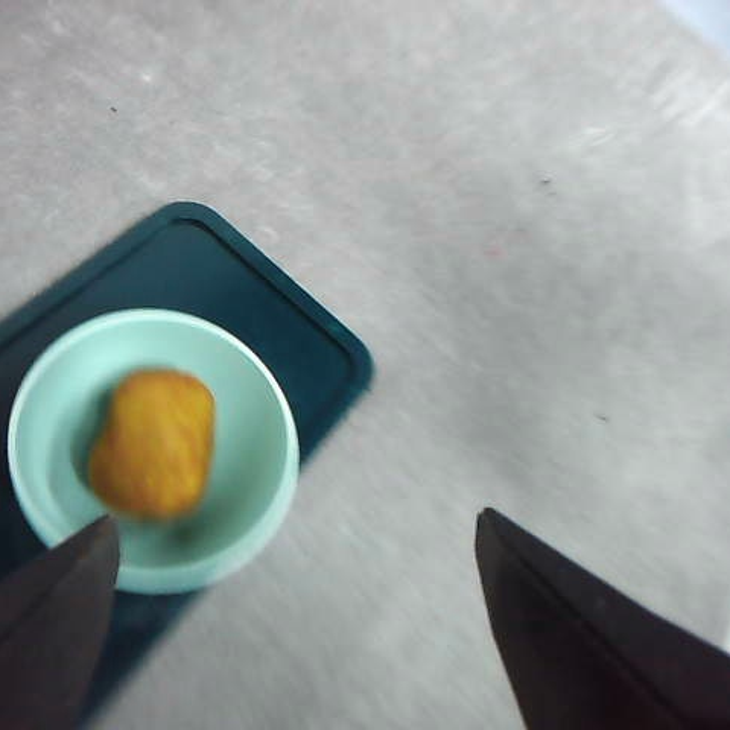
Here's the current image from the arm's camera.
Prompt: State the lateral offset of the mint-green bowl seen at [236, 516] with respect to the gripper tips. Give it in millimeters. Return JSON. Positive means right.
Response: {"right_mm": -30}

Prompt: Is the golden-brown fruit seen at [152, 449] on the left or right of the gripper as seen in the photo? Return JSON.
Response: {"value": "left"}

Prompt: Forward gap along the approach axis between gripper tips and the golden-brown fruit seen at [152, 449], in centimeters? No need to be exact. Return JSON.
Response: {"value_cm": 17}

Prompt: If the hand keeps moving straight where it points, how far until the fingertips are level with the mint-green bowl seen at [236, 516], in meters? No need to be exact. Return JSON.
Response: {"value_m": 0.17}

